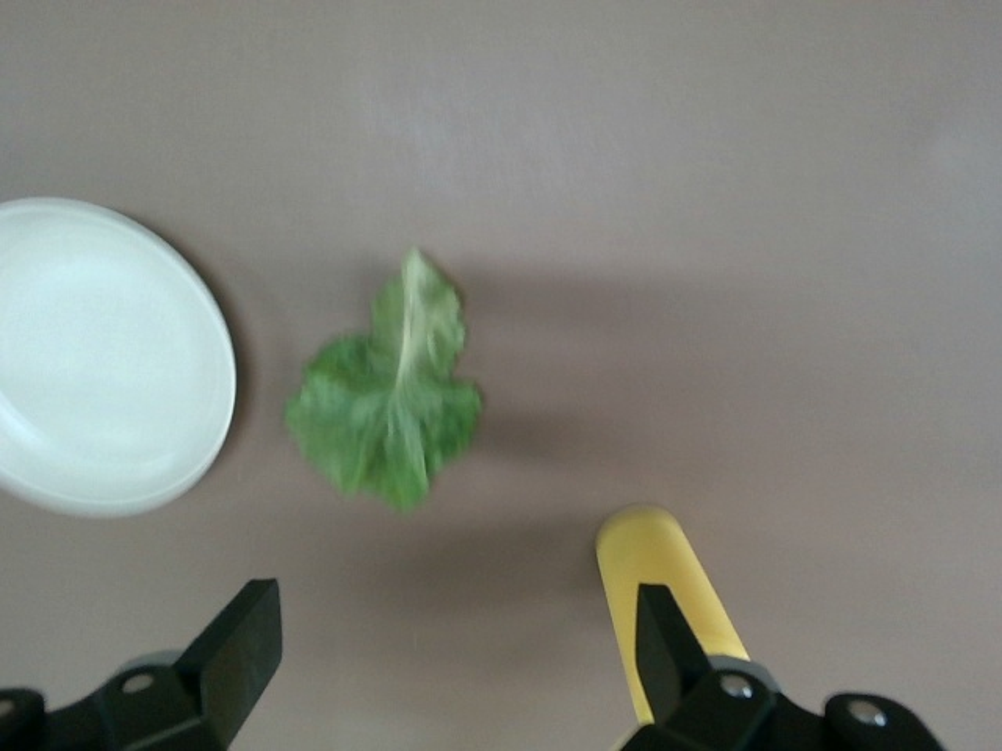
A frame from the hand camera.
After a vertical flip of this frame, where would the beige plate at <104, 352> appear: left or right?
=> Left
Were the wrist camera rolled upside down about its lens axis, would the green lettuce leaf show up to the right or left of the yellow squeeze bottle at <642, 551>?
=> Right
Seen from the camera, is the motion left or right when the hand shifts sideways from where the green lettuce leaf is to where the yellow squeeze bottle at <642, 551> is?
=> Right
